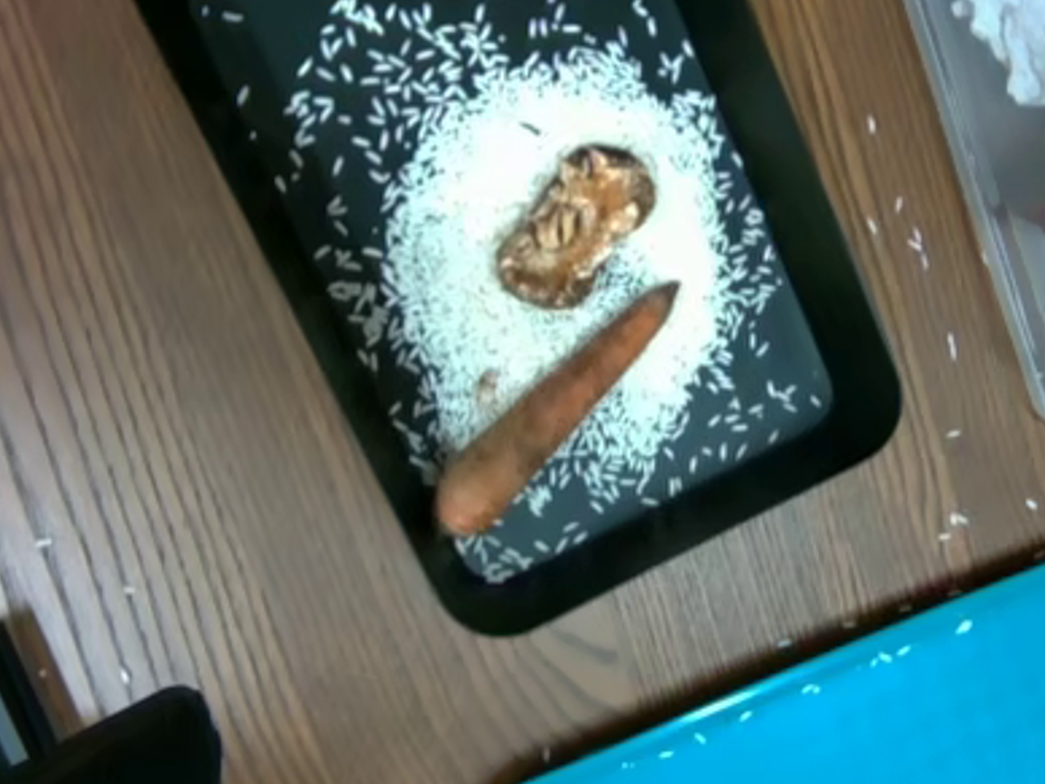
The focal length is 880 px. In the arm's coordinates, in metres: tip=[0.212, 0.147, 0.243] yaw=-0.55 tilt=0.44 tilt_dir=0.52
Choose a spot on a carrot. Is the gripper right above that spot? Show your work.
Carrot: pixel (502, 462)
Going straight down, the gripper lands at: (497, 476)
Error right in the picture ≈ 0.003 m
Error up in the picture ≈ 0.005 m
Picture right, in the arm's axes = (cos(yaw), sin(yaw)) = (cos(-0.55), sin(-0.55)) = (0.853, -0.523)
Picture up, in the arm's axes = (-sin(yaw), cos(yaw)) = (0.523, 0.853)
Move = error right × picture right + error up × picture up = 0.003 × (0.853, -0.523) + 0.005 × (0.523, 0.853) = (0.005, 0.003) m
Target = tip + move = (0.212, 0.147) + (0.005, 0.003) = (0.217, 0.150) m
Distance to move = √(0.005² + 0.003²) = 0.006 m
Lined up (within 0.02 m)? 0.006 < 0.02, so yes
